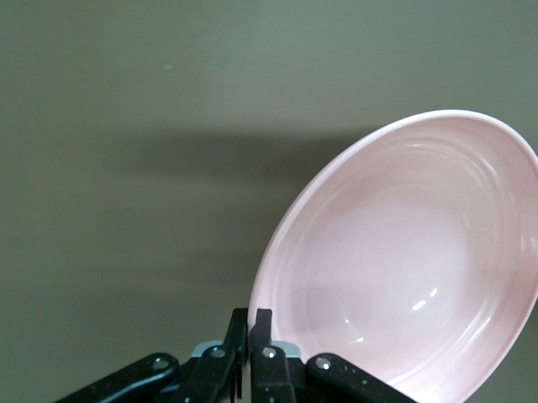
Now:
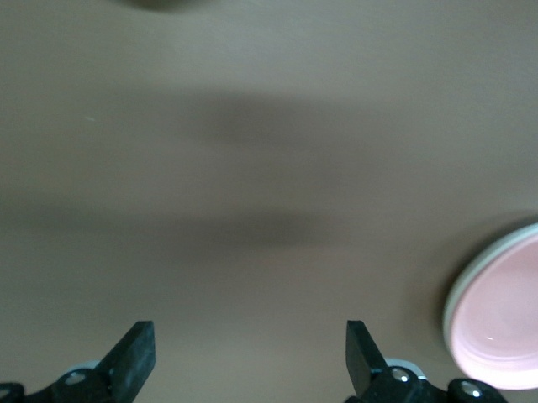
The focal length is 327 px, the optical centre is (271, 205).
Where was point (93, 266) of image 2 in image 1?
[168, 248]
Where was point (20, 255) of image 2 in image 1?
[86, 236]
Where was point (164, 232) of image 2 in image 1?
[252, 203]
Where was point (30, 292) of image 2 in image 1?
[94, 282]
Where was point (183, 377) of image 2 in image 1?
hidden
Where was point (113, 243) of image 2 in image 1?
[192, 217]
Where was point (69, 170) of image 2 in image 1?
[147, 126]
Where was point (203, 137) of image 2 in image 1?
[305, 79]
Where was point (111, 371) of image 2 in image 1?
on the gripper
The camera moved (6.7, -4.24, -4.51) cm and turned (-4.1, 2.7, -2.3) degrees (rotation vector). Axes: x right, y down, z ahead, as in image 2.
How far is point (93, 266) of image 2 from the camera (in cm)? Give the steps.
Same point in image 1: (168, 248)
Lens distortion: small
With the camera's turn undone = (168, 248) rotated by (4.1, -2.7, 2.3) degrees = (150, 220)
Disparity in x = 150 - 93 = 57 px
Pixels from centre = 150 - 271 = -121 px
Depth = (focal length × move right - pixels from centre × move ahead) / disparity = (327 × 6.7 - (-121) × (-4.51)) / 57 = (2190.9 - 545.71) / 57 = 1645.19 / 57 = 28.9 cm
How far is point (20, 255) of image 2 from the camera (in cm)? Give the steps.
Same point in image 1: (86, 236)
Lens distortion: small
With the camera's turn undone = (86, 236) rotated by (4.1, -2.7, 2.3) degrees = (65, 205)
Disparity in y = 205 - 255 = -50 px
Pixels from centre = 205 - 205 = 0 px
Depth = (focal length × move down - pixels from centre × move ahead) / disparity = (327 × (-4.24) - 0 × (-4.51)) / (-50) = (-1386.48 - 0) / (-50) = -1386.48 / (-50) = 27.7 cm
